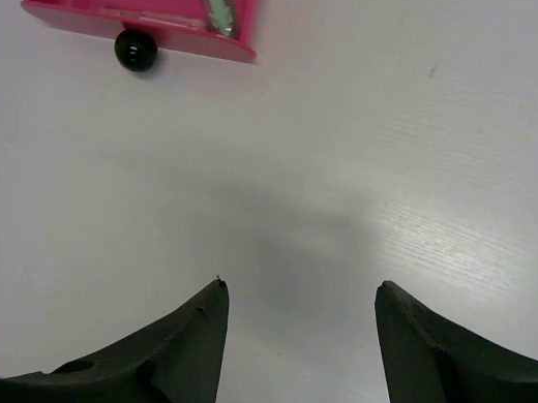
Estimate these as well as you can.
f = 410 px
Input: Find the true width of the round dark knob located at (135, 48). Tell me briefly.
Output: Best guess: 2.9 cm.
